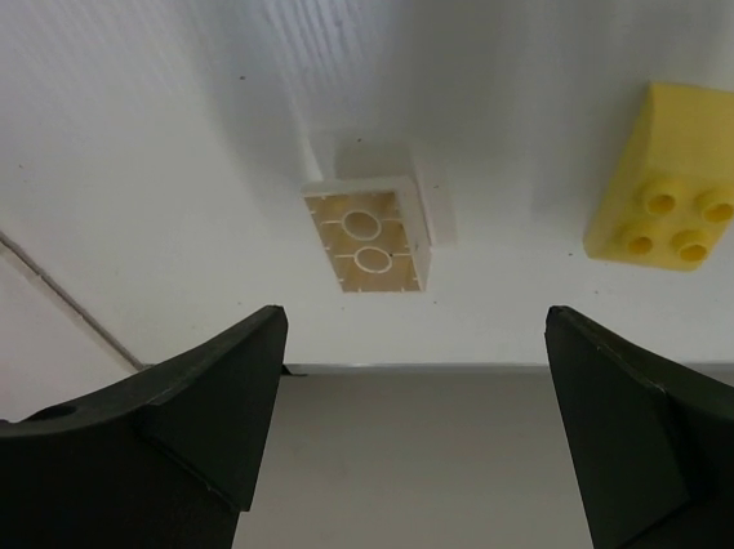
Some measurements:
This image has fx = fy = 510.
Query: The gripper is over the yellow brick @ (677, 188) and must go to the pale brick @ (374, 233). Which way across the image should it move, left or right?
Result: left
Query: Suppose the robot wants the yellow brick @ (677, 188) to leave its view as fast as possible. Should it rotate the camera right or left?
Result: left
